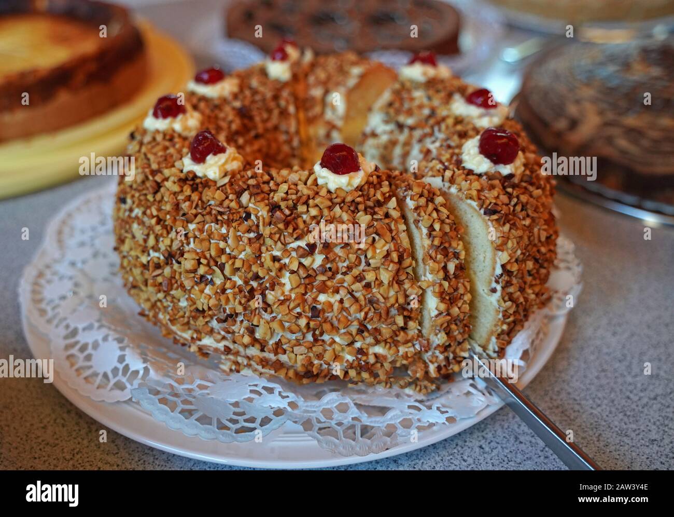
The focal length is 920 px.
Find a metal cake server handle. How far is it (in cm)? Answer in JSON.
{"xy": [537, 420], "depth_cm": 45.6}
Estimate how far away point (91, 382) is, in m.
0.496
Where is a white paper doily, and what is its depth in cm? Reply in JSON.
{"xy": [205, 391], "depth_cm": 47.8}
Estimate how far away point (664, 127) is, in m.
0.664
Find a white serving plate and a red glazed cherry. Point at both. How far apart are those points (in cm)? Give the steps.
White serving plate: pixel (276, 440), depth ≈ 46.1 cm
Red glazed cherry: pixel (340, 159), depth ≈ 47.3 cm
Difference in the image plane ≈ 14.5 cm
Depth difference = 47.3 - 46.1 = 1.2 cm
Distance = √(difference in the image plane² + depth difference²) = √(14.5² + 1.2²) = 14.5 cm
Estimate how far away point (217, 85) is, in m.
0.578
